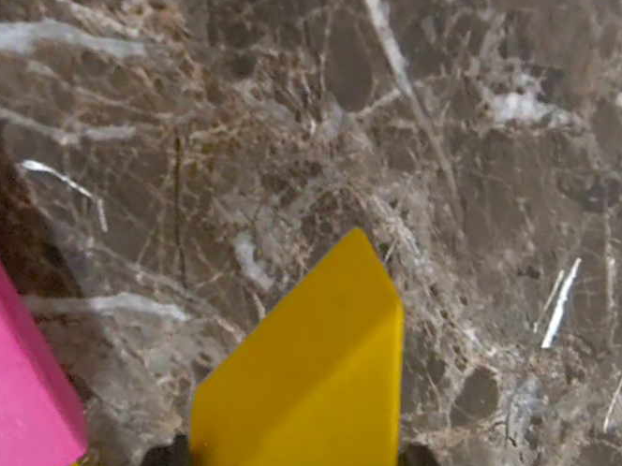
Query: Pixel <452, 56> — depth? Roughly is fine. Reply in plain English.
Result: Its depth is about 15 cm.
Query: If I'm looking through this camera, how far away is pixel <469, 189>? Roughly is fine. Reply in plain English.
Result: Roughly 16 cm.
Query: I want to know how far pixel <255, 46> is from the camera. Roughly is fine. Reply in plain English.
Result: It's 13 cm away.
